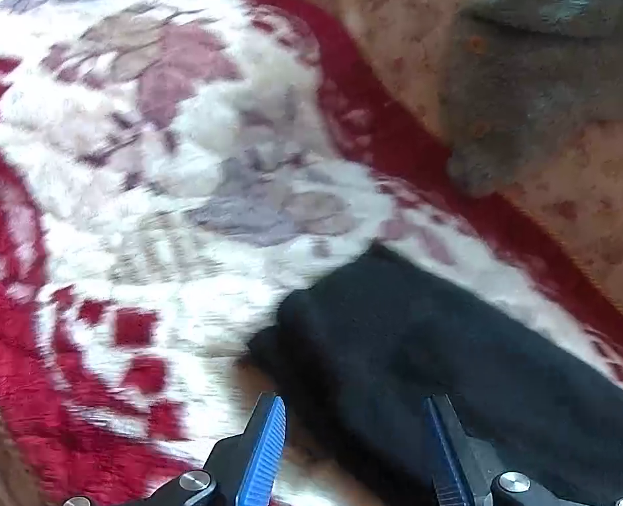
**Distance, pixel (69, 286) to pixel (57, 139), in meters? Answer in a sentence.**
Measured in 3D, the distance from pixel (69, 286) to pixel (57, 139) is 0.109 meters.

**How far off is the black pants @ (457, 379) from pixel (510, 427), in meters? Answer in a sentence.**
The estimated distance from the black pants @ (457, 379) to pixel (510, 427) is 0.039 meters.

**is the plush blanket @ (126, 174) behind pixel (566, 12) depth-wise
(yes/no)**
No.

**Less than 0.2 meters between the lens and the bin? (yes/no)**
I'd need a view that shows the bin, and this one doesn't.

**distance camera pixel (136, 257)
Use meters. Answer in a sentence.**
The distance from the camera to pixel (136, 257) comes out to 0.252 meters.

